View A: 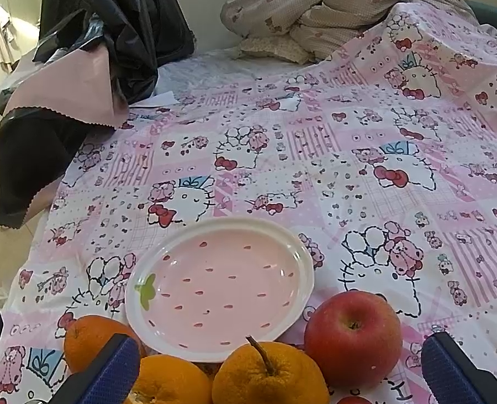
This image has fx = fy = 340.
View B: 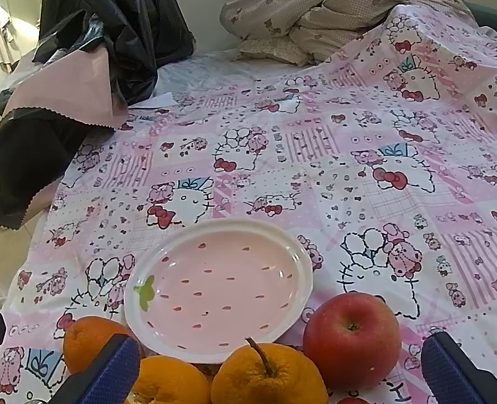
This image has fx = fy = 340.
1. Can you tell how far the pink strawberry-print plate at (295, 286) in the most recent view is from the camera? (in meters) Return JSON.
{"answer_m": 0.334}
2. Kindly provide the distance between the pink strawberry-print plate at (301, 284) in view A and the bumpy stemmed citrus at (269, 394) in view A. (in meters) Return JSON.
{"answer_m": 0.156}
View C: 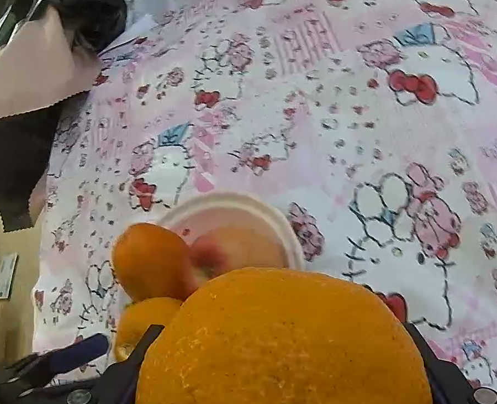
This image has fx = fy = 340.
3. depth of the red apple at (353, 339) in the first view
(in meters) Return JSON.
{"answer_m": 0.226}
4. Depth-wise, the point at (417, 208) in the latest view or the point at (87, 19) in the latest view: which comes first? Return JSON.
{"answer": "point at (417, 208) in the latest view"}
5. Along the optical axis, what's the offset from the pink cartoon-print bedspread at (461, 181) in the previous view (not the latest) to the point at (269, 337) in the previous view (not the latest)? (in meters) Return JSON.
{"answer_m": -0.140}
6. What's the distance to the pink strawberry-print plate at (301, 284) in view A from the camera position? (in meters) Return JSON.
{"answer_m": 0.328}
